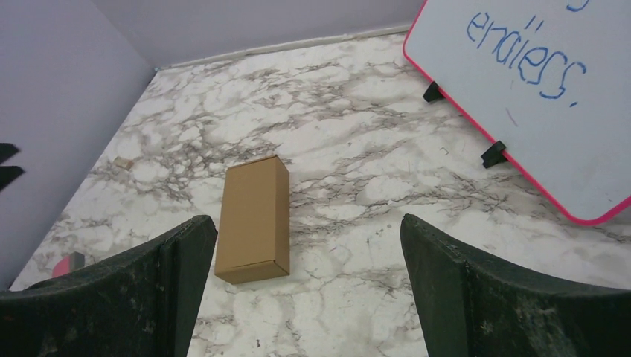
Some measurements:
Lengthwise, the box seen at (253, 241) comes in at around 184 millimeters.
The breadth of the box seen at (253, 241) is about 102 millimeters.
The camera sees the whiteboard seen at (524, 59) at a depth of 391 millimeters.
